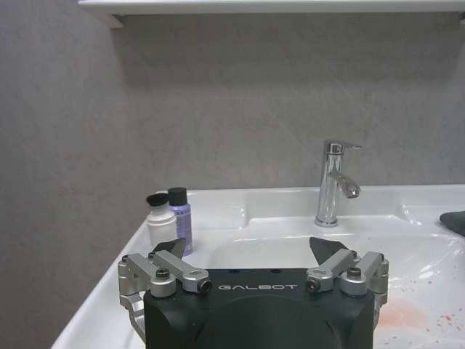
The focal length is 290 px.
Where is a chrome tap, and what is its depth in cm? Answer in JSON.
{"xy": [333, 179], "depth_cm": 60.7}
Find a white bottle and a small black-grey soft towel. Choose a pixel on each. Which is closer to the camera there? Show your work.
White bottle: at (160, 218), depth ≈ 37.5 cm
Small black-grey soft towel: at (453, 219), depth ≈ 59.5 cm
Comparison: 37.5 < 59.5
Answer: white bottle
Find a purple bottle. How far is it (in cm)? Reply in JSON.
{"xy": [179, 206], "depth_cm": 49.9}
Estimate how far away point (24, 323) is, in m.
0.77
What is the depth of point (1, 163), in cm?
66.9
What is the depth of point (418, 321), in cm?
49.1
